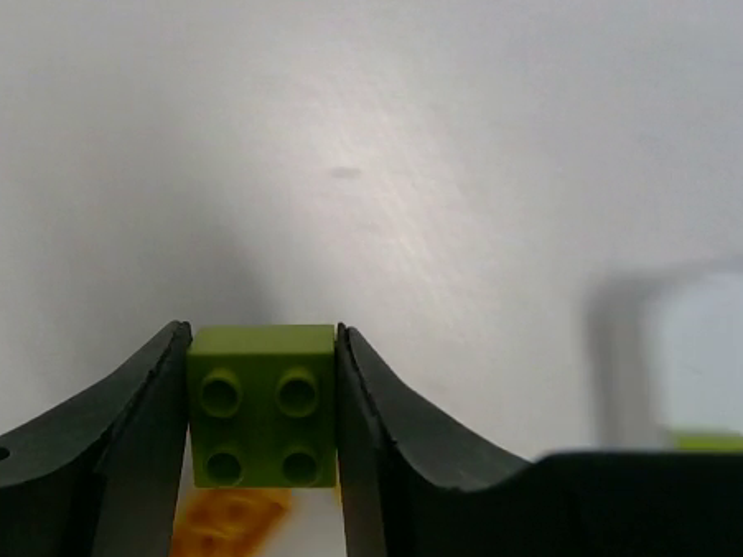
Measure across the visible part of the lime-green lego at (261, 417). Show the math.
Actual size ≈ 3.3 cm
Endpoints: (260, 329), (262, 487)
Size in pixels = √((262 − 260)² + (487 − 329)²) = 158 px
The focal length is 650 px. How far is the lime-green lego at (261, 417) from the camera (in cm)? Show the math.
Distance from the camera = focal length × actual size / size in pixels = 650 × 3.3 / 158 = 13.6 cm
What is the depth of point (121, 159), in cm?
24.4
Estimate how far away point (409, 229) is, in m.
0.244
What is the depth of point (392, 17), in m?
0.240
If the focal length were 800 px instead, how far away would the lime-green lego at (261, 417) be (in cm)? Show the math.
Distance from the camera = focal length × actual size / size in pixels = 800 × 3.3 / 158 = 16.7 cm
